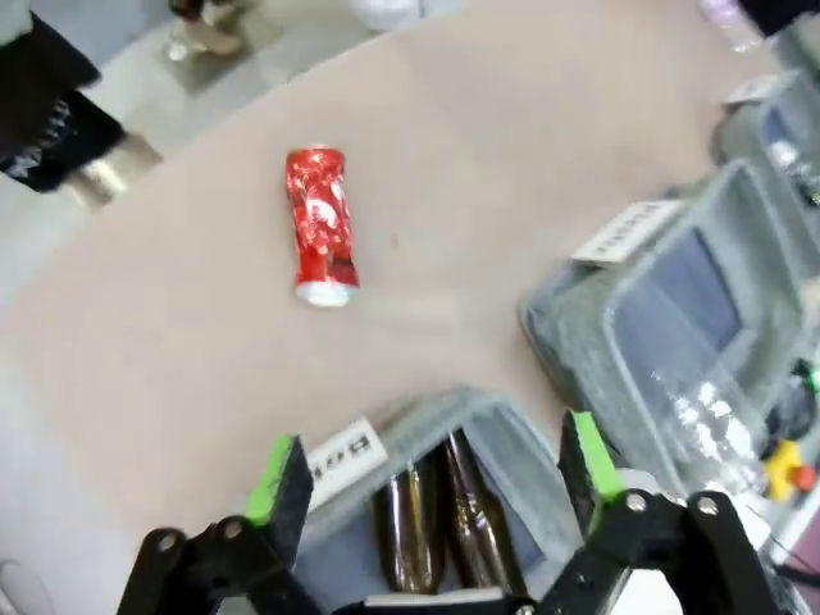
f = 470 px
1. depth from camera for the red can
35.2 cm.
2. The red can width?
4.4 cm.
